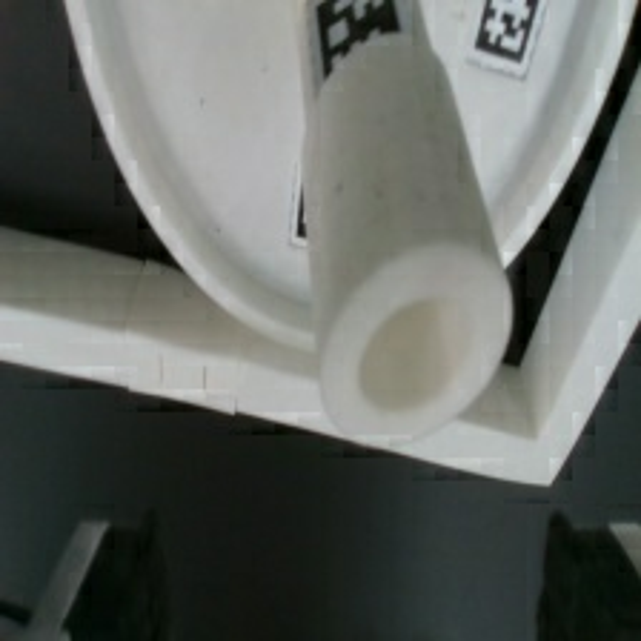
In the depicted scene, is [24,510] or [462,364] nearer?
[462,364]

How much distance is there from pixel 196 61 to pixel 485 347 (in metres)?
0.132

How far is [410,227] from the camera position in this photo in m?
0.085

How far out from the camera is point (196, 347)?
20.7 cm

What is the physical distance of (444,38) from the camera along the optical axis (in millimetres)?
177

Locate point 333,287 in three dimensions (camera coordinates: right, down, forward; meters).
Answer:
(0.002, -0.003, 0.093)

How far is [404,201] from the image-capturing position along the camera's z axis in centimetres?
8.7

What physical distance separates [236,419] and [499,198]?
15.8 centimetres

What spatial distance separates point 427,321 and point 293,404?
0.391 ft

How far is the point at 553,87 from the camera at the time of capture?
0.183 metres

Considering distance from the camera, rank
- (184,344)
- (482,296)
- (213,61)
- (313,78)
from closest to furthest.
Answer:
(482,296) → (313,78) → (213,61) → (184,344)

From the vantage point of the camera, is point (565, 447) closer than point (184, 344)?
No

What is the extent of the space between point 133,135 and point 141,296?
0.048 metres

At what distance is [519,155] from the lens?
0.639 feet

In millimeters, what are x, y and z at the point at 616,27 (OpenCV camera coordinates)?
(112, -62, 173)

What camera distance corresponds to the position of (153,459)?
280mm

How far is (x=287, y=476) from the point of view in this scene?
0.286m

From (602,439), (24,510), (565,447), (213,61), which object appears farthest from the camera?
(24,510)

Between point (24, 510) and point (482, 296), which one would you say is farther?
point (24, 510)

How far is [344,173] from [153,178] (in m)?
0.119

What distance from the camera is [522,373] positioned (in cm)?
24.5

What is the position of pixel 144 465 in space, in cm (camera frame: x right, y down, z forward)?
(-11.2, 5.2, 28.3)

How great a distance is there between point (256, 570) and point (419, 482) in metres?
0.125
